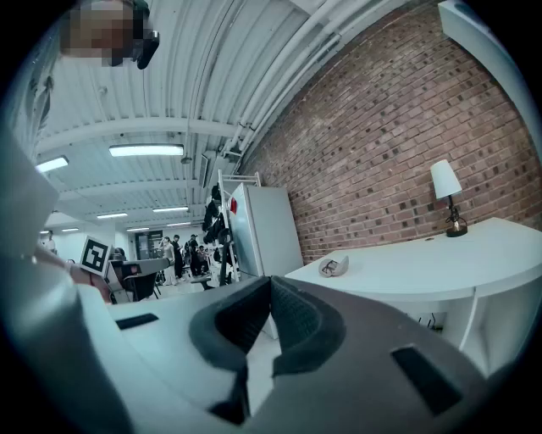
**How far do you reckon the point at (358, 242) is from the point at (336, 274), in cm?**
Approximately 51.7 centimeters

**How far do you reckon the point at (374, 209) is from the point at (251, 143), in cm?**
Approximately 216.8 centimeters

**How far do you reckon the point at (367, 179) is from the point at (263, 197), in cm?**
Approximately 89.3 centimeters

**Tell which is farther away: the point at (251, 143) or the point at (263, 197).**
The point at (251, 143)

